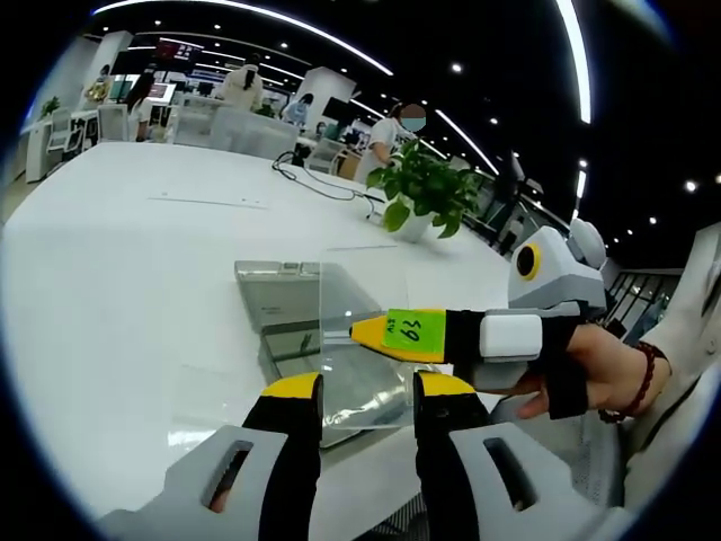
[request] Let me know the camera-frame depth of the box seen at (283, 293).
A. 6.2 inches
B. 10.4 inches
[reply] B
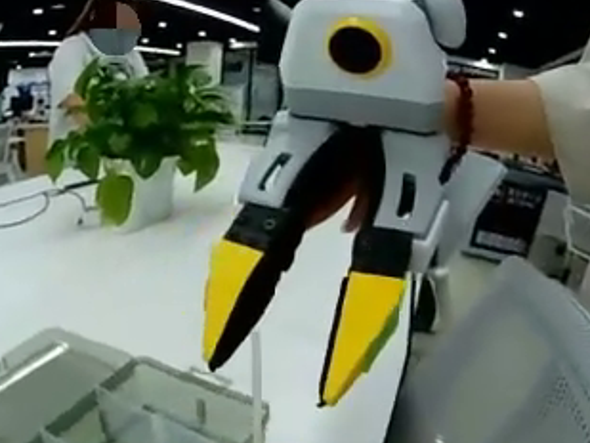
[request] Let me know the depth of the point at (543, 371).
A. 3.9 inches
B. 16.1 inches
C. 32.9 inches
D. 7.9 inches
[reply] D
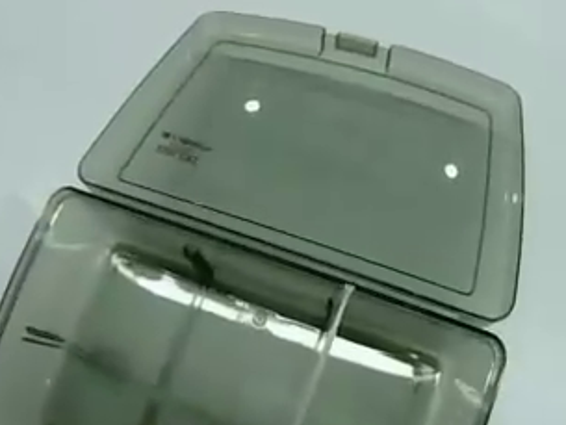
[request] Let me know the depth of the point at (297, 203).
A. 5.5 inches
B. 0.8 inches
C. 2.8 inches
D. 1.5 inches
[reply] A
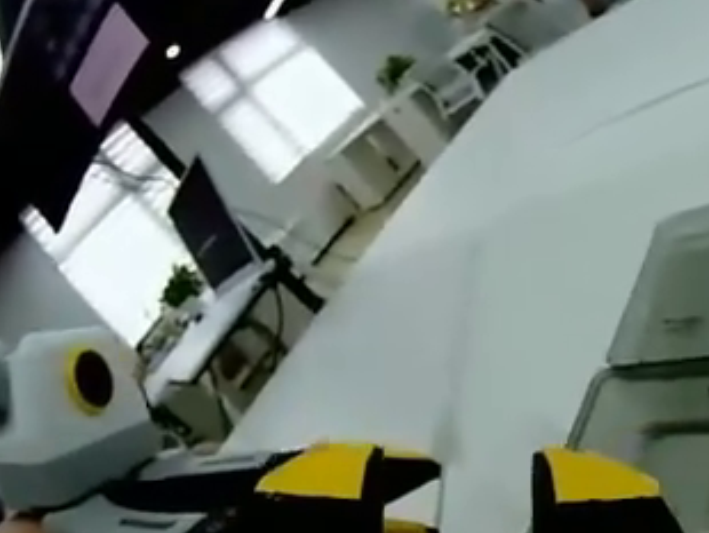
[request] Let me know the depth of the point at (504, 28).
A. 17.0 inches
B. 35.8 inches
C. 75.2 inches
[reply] C
